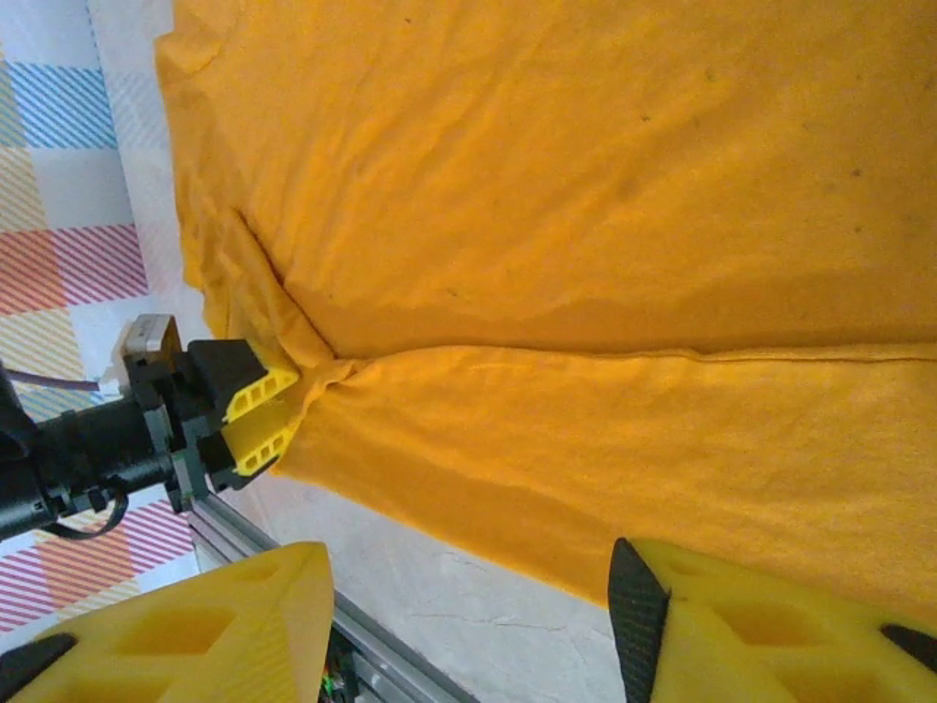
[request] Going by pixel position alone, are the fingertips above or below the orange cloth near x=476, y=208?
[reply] below
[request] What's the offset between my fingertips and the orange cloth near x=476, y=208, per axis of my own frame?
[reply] right 0.4 centimeters / up 2.0 centimeters / forward 17.9 centimeters
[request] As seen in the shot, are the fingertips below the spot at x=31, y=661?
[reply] no
